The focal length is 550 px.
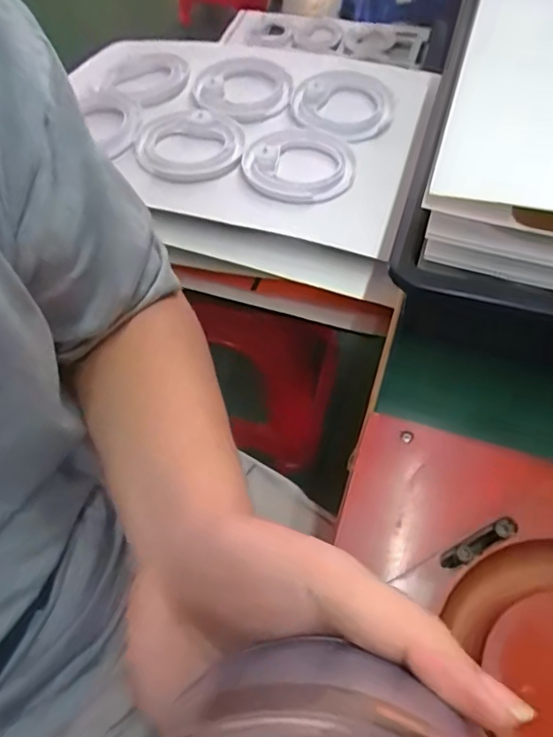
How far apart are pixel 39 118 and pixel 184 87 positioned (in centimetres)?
58.9

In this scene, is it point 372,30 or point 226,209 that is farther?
point 372,30

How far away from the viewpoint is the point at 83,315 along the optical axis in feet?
1.043

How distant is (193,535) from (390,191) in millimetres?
633

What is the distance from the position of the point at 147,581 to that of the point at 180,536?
2.6 centimetres

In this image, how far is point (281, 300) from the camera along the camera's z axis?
0.706m

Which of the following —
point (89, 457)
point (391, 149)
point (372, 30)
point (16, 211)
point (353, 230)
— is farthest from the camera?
point (372, 30)

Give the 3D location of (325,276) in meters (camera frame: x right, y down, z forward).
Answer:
(0.053, -0.101, 0.603)

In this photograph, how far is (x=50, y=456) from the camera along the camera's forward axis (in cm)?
34.0

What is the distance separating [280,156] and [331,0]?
6.465 feet

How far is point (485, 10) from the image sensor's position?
541 millimetres

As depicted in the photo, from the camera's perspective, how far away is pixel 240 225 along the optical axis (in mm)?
617

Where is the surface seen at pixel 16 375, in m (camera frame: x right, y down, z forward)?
(-0.127, 0.003, 0.270)

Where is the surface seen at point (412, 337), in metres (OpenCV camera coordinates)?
(0.114, -0.026, 0.461)

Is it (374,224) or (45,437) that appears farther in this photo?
(374,224)

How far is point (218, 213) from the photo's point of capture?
624mm

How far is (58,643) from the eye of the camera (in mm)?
394

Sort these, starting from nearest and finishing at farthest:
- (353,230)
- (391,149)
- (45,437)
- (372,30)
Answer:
(45,437) → (391,149) → (353,230) → (372,30)

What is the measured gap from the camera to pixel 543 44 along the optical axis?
523mm

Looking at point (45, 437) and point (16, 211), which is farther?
point (45, 437)

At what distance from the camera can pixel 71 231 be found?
273mm

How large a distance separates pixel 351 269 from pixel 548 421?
24.6 cm

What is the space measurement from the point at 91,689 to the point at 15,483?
0.624ft
